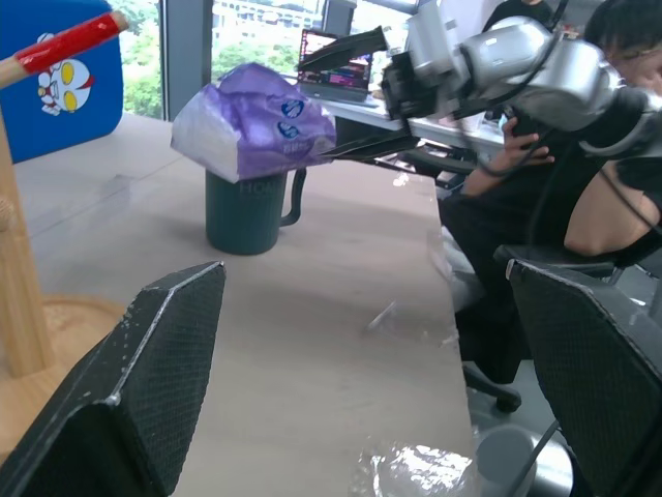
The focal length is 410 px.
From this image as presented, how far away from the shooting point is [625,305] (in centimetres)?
6.8

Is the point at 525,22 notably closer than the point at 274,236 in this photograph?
Yes

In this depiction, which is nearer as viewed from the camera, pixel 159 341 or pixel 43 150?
pixel 159 341

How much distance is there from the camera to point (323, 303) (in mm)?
335

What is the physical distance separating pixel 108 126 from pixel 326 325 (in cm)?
46.2

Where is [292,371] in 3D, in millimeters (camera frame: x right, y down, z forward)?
(-26, 78, 265)

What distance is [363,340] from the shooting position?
30.5cm

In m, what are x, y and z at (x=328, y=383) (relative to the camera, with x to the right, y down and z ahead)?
(-0.002, 0.085, 0.262)

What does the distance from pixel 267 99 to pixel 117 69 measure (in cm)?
35.0

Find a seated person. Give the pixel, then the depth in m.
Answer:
[590,215], 0.749 m

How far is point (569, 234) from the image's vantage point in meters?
0.773

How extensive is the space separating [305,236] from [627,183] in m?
0.309

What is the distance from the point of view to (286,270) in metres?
0.367

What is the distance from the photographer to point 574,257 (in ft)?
2.542

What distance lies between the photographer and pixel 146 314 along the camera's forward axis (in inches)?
2.65

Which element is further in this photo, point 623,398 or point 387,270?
point 387,270

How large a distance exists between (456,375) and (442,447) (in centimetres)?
6.6

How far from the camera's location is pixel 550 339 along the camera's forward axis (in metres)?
0.081
